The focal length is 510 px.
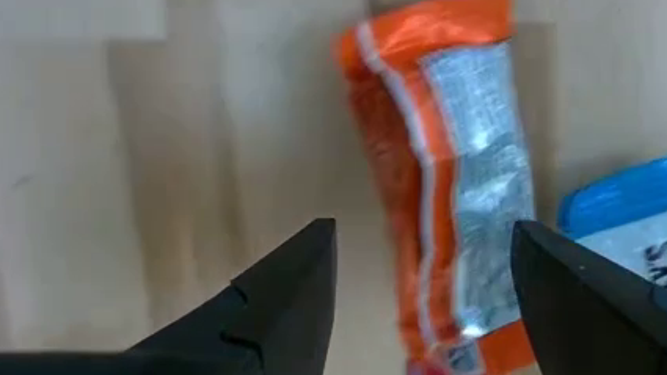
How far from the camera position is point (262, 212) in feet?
0.399

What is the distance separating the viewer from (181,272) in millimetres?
125

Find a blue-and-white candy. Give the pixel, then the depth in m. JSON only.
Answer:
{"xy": [636, 236], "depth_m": 0.109}

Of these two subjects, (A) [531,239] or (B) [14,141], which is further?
(B) [14,141]

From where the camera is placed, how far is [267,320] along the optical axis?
0.222 feet

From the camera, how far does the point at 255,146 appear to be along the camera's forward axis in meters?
0.118

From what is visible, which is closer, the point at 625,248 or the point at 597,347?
the point at 597,347

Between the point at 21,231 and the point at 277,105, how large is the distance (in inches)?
2.52

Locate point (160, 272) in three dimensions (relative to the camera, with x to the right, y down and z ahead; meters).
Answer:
(-0.040, 0.019, 0.125)

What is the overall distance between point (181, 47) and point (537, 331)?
0.093 meters

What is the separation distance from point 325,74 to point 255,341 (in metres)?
0.068

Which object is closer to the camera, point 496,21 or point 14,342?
point 496,21

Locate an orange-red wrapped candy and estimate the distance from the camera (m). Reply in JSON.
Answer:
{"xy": [440, 196], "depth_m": 0.103}

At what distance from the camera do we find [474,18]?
0.340 feet

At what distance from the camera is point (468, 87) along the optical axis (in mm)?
103

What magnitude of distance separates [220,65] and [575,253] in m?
0.082

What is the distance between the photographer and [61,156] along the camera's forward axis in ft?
0.390

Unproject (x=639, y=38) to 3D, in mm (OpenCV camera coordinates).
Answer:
(73, -35, 112)

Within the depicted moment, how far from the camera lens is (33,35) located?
11.3 cm
